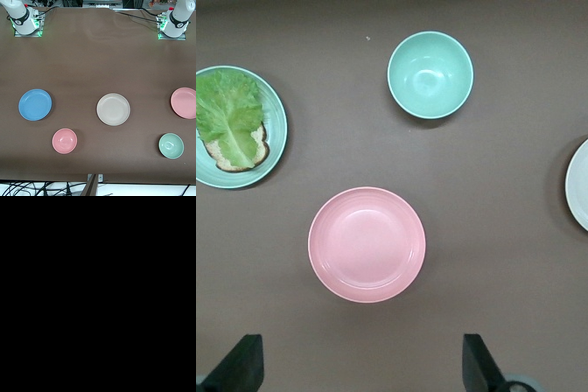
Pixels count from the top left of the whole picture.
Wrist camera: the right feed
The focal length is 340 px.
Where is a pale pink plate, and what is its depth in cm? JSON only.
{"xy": [366, 244], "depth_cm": 58.4}
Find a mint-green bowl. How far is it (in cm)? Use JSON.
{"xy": [430, 74], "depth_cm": 56.5}
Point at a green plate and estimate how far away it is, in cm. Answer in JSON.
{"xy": [274, 117], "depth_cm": 56.7}
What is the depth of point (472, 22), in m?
0.569
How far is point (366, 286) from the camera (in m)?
0.585
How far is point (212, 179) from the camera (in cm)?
56.5
